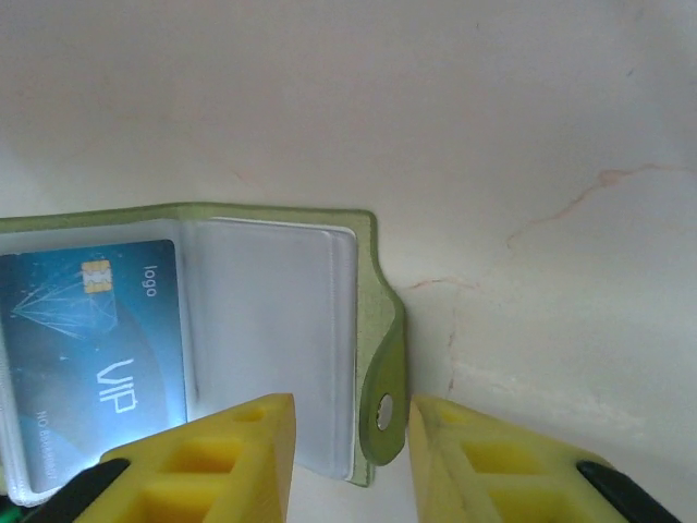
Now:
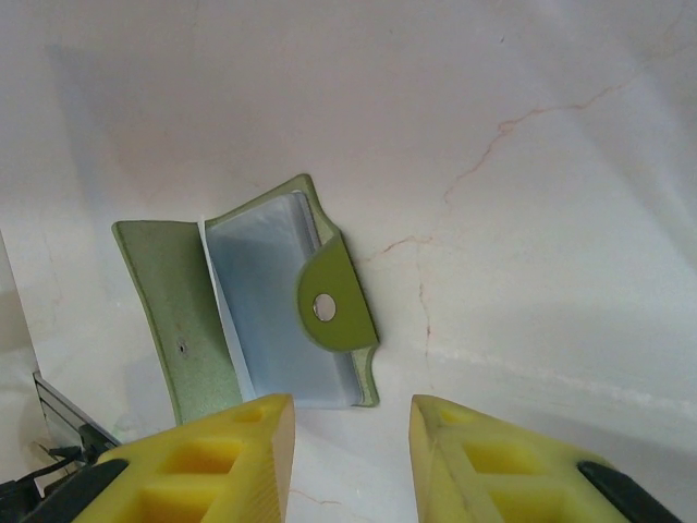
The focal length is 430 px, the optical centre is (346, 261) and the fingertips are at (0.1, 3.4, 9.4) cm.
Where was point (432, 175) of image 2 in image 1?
[498, 214]
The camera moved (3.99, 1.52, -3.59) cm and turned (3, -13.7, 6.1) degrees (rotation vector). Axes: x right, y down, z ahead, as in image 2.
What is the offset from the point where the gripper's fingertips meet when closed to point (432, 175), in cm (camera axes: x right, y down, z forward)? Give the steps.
Match in image 1: (498, 214)
Lens distortion: small
Without the rotation = (498, 214) rotated by (-3, 13.7, -6.1) degrees = (620, 209)
Shift in x = 620 - 432 = 188 px
Pixels from centre = 620 - 346 = 274 px
Depth = (focal length · move right - pixels from centre · move ahead) / shift = (430 · 3.99 - 274 · (-3.59)) / 188 = (1715.7 - (-983.66)) / 188 = 2699.36 / 188 = 14.4 cm
Right of the camera = (x - centre x) · depth / focal length = (432 - 346) · 14.4 / 430 = 2.9 cm
Down from the camera = (y - centre y) · depth / focal length = (175 - 261) · 14.4 / 430 = -2.9 cm
From the fingertips = (right, down, depth) - fingertips = (2.9, -2.9, 14.4) - (0.1, 3.4, 9.4) = (2.8, -6.3, 5.0) cm
Is that point where the fingertips would close? no
